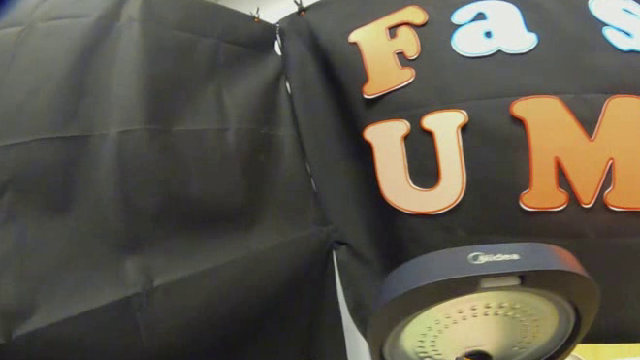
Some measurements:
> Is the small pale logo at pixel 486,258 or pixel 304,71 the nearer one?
the small pale logo at pixel 486,258
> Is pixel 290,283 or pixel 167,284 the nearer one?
pixel 167,284
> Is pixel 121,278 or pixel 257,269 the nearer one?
pixel 121,278
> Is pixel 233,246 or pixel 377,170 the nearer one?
pixel 233,246
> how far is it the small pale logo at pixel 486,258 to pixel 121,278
65.7 centimetres
